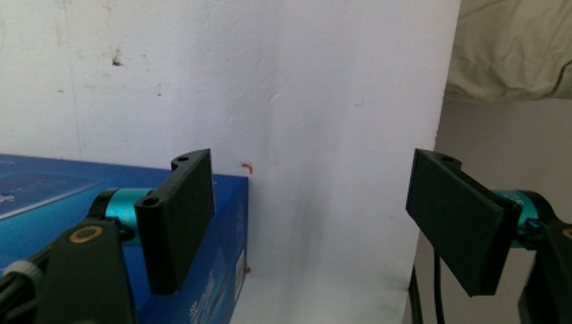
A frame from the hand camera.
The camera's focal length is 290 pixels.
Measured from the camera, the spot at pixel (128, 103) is 9.5 inches away.
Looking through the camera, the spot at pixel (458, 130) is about 26.1 inches away.
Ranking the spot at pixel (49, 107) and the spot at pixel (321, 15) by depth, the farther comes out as the spot at pixel (49, 107).
